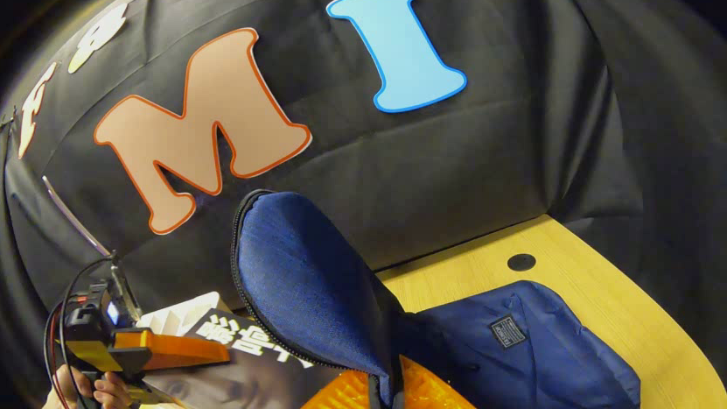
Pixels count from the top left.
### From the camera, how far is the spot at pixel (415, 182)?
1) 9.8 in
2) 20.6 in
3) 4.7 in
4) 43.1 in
2

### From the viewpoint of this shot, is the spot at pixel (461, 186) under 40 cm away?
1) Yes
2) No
2

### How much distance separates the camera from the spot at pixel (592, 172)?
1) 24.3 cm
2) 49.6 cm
2

